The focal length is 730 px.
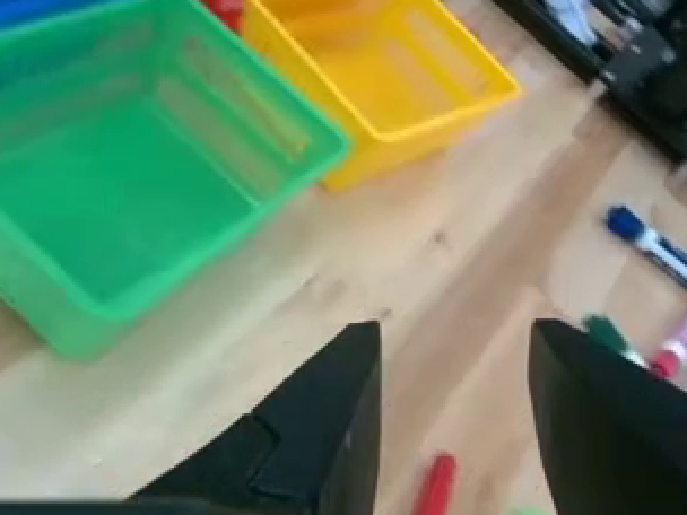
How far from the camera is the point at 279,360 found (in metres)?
0.313

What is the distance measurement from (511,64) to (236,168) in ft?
1.092

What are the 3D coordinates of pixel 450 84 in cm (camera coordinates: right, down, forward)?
(7.0, -11.2, 46.8)

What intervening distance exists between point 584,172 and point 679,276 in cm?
10.4

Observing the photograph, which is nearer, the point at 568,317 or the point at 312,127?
the point at 312,127

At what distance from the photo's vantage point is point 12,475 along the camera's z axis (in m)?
0.240

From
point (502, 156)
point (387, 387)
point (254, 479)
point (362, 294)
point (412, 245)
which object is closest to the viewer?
point (254, 479)

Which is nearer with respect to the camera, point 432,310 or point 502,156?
point 432,310

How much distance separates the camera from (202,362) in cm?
29.6

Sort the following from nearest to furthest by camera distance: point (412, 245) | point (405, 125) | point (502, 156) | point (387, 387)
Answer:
point (387, 387) < point (412, 245) < point (405, 125) < point (502, 156)

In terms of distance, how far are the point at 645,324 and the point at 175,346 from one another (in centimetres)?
30.7

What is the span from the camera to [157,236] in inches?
12.63

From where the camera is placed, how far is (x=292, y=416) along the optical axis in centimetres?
7.5

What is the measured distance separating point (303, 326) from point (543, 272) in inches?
7.10

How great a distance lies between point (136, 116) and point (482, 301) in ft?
0.662

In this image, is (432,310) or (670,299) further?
(670,299)

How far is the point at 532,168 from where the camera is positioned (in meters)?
0.510

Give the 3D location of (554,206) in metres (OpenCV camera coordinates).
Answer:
(0.146, -0.035, 0.495)

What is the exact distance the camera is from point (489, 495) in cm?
32.1

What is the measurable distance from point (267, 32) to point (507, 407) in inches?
8.60

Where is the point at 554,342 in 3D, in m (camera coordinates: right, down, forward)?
(0.028, 0.011, 0.096)

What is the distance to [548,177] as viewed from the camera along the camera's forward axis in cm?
51.3

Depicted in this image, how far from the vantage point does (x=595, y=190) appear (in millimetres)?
535
